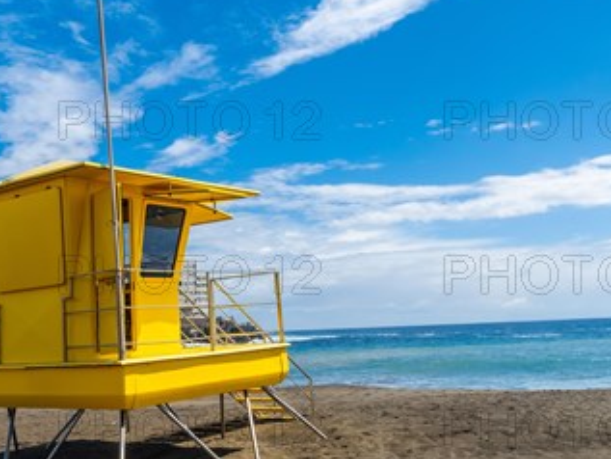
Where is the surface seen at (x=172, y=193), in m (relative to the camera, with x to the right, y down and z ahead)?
(-2.00, -0.53, 11.17)

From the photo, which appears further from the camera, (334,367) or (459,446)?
(334,367)

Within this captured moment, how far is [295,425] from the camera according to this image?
49.0ft

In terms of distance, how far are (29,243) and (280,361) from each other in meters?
4.36

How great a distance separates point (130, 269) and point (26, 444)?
6.56m

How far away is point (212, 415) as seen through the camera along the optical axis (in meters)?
18.3

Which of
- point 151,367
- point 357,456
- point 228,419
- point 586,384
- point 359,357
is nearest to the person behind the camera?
point 151,367

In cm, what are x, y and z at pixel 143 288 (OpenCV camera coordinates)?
(-236, 85, 1087)

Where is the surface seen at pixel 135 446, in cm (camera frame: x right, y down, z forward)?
(-300, 380, 1335)

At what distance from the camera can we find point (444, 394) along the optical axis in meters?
22.2

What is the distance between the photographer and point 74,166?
9792mm

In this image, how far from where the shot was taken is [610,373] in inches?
1651

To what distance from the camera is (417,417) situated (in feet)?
52.7

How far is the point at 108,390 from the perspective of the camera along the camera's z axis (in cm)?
917

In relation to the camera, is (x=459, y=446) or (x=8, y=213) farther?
(x=459, y=446)

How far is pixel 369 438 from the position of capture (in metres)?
13.4

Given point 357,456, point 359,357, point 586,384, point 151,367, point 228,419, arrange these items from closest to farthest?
point 151,367, point 357,456, point 228,419, point 586,384, point 359,357

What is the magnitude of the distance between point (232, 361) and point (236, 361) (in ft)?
0.34

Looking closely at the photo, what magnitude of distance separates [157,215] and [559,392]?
15636 millimetres

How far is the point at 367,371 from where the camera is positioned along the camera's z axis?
49191 millimetres

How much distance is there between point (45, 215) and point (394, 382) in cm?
3053

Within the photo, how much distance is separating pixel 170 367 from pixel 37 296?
228cm

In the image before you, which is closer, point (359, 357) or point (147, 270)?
point (147, 270)
